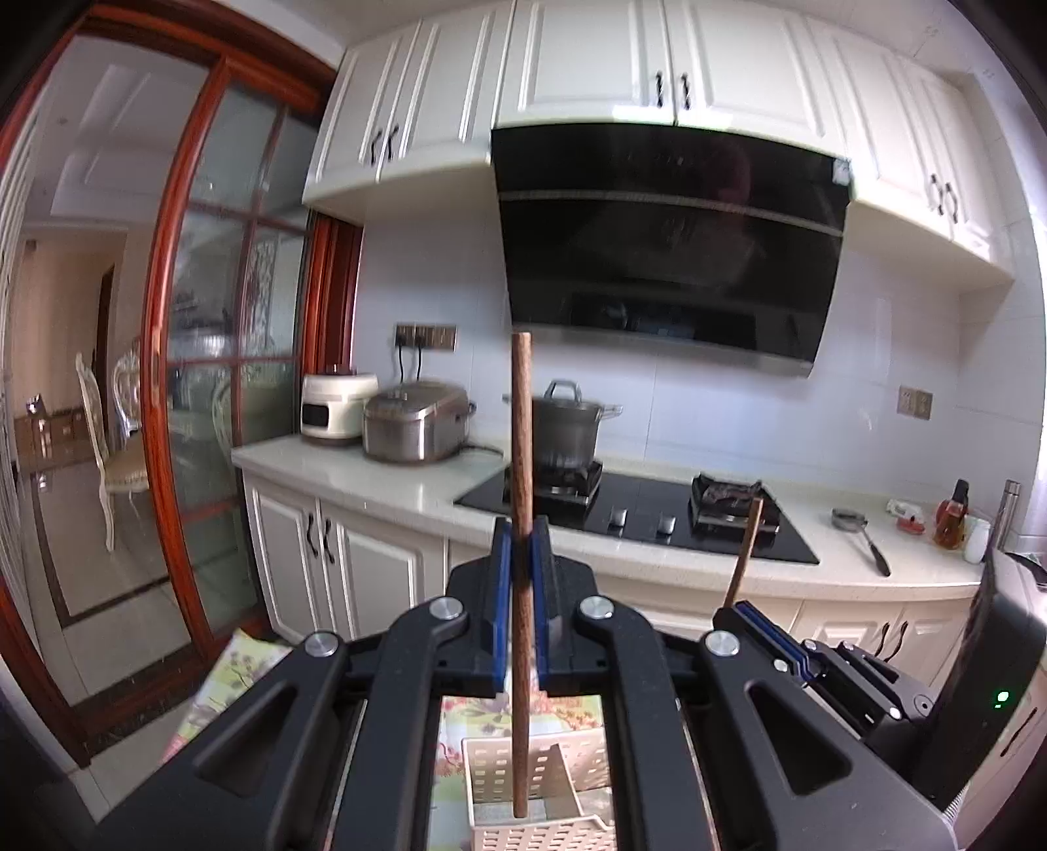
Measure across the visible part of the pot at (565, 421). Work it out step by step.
True size ≈ 20.5 cm
Edges: (577, 385), (577, 469)
Size in the image = 469 − 385 = 84 px
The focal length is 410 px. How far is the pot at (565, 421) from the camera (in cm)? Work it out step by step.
Distance from the camera = focal length × true size / size in the image = 410 × 20.5 / 84 = 100.1 cm
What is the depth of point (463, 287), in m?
1.34
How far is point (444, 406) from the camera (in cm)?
111.7
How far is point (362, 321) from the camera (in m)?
1.49
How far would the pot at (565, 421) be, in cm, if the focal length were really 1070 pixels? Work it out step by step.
Distance from the camera = focal length × true size / size in the image = 1070 × 20.5 / 84 = 261.1 cm
